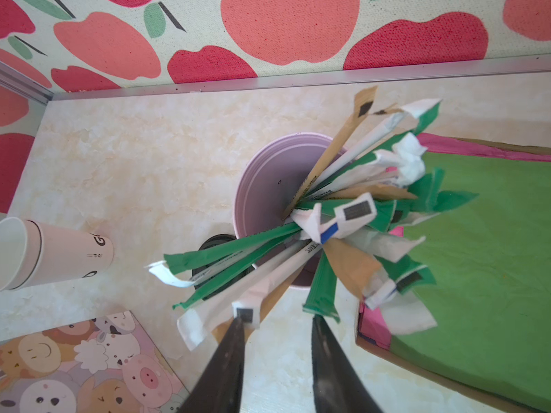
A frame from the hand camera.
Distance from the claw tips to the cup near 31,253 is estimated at 14.2 inches.
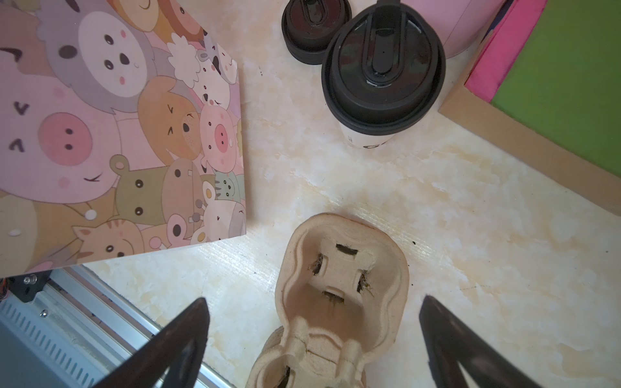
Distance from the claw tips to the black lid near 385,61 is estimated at 6.0 inches.
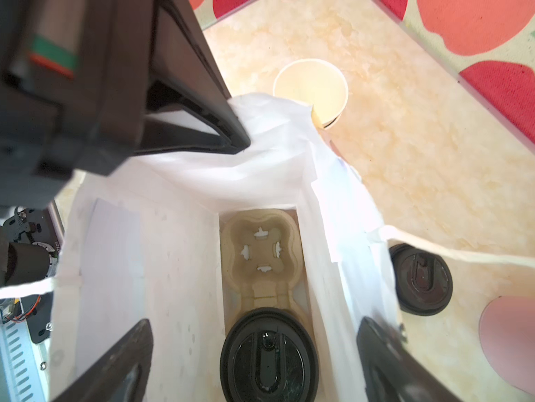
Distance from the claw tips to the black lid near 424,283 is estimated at 12.3 inches.
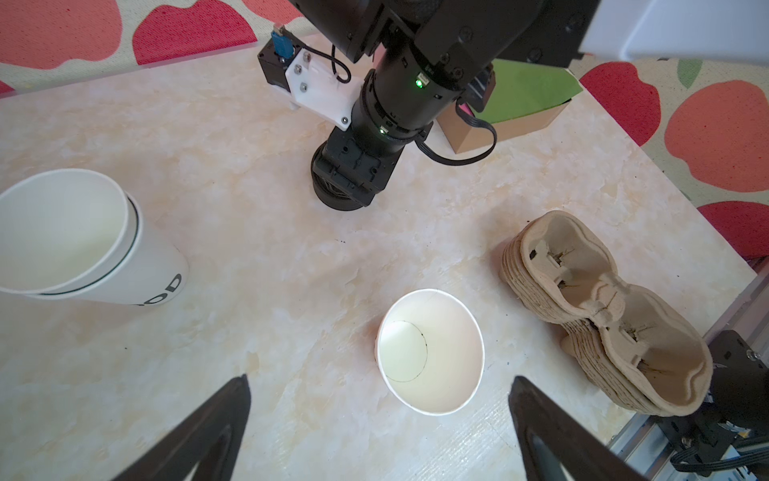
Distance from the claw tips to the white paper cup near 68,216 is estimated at 11.8 inches.
